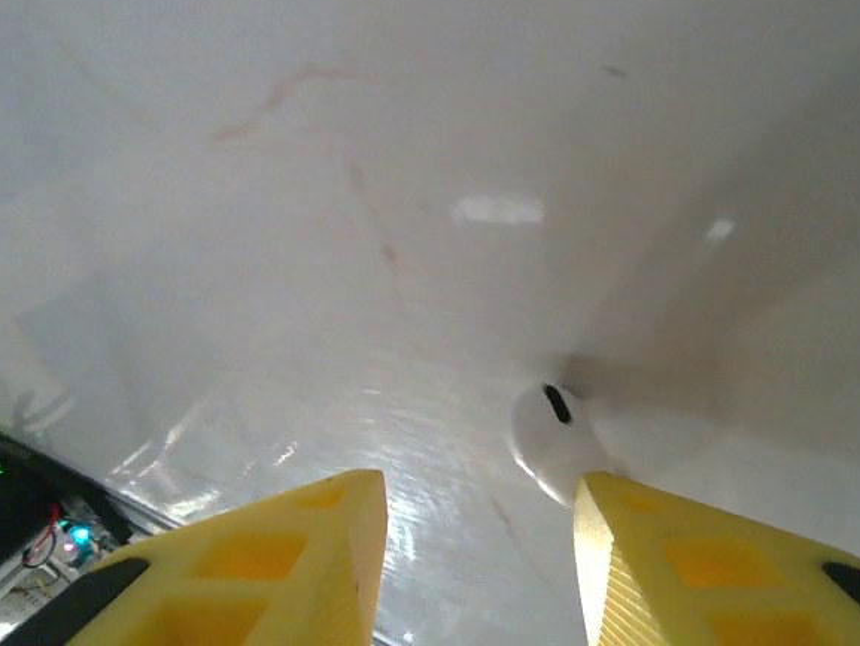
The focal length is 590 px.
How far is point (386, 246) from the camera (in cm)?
11.1
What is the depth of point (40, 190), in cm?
17.1
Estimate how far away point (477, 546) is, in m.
0.162
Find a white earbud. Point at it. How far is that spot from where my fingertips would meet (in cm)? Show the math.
Where the fingertips would meet: at (480, 498), depth ≈ 9.4 cm
White earbud: at (556, 448), depth ≈ 11.0 cm
Ahead = object depth - fingertip depth = 11.0 - 9.4 = 1.6 cm
Right of the fingertips ≈ 1.5 cm
Down from the fingertips ≈ -0.3 cm
Total distance = sqrt(ahead^2 + right^2 + down^2) = sqrt(1.6^2 + 1.5^2 + (-0.3)^2) = 2.2 cm
